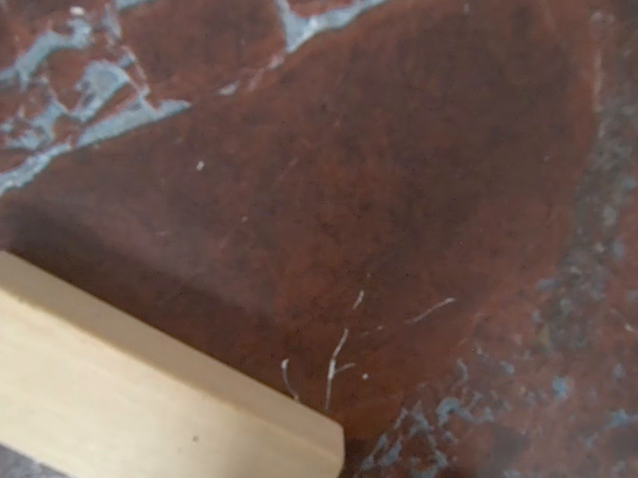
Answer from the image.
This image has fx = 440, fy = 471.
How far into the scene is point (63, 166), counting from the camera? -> 9.0 centimetres.
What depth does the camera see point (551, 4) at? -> 8.5 centimetres from the camera.
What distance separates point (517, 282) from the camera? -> It's about 8.8 centimetres away.
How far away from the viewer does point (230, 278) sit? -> Around 9.0 centimetres.
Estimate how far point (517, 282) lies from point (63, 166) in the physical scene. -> Estimated: 9.2 centimetres.
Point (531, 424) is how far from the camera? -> About 9.0 centimetres.
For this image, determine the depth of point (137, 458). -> Close to 7.8 centimetres.
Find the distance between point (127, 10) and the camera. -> Looks like 8.8 centimetres.
